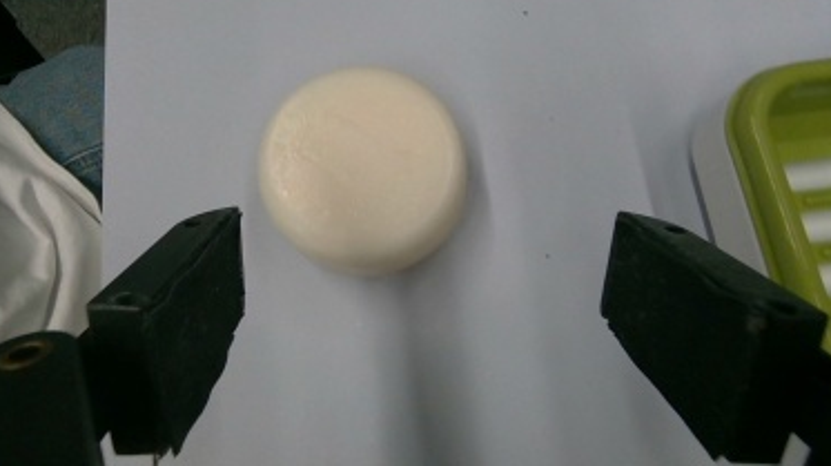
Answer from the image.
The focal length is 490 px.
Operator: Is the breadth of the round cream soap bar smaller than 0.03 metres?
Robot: no
